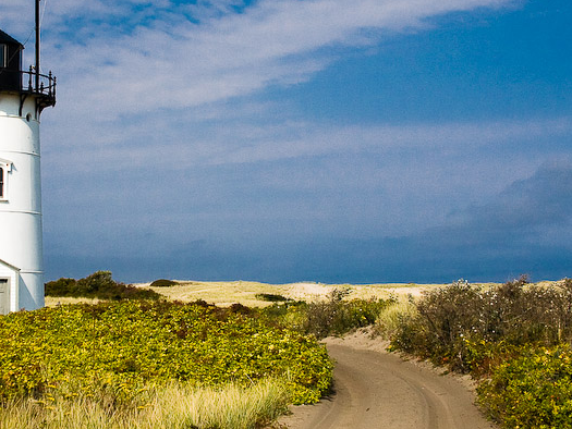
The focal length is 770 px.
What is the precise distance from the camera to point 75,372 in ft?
38.1

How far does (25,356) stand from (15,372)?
1.90 meters

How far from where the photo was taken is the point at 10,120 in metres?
29.0

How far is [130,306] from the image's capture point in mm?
20416

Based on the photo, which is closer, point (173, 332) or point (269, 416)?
point (269, 416)

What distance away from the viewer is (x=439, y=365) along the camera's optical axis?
17.6 meters

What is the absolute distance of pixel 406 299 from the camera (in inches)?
1270

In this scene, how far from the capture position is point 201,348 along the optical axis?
14.3 m

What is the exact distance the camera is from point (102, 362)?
12.7 metres

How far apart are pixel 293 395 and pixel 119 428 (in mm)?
4034

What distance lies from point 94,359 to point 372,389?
17.8 feet

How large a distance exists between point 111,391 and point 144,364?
77.2 inches

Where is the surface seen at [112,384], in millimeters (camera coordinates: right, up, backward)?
(-2470, -2443, -10977)

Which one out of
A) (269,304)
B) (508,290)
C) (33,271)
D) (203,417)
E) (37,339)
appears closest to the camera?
(203,417)

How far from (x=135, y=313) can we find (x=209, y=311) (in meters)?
2.35

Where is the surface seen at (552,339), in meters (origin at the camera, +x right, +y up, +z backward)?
(5.34, -2.50, -15.05)

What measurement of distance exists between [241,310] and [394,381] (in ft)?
34.2

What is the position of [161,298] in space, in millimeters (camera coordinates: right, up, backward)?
(-5118, -3512, -31783)

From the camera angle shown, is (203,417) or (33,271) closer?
(203,417)

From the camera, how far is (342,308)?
27.3 m

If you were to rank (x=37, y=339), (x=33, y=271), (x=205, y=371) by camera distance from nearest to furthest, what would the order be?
1. (x=205, y=371)
2. (x=37, y=339)
3. (x=33, y=271)

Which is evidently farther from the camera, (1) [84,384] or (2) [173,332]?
(2) [173,332]

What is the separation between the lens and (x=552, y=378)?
405 inches
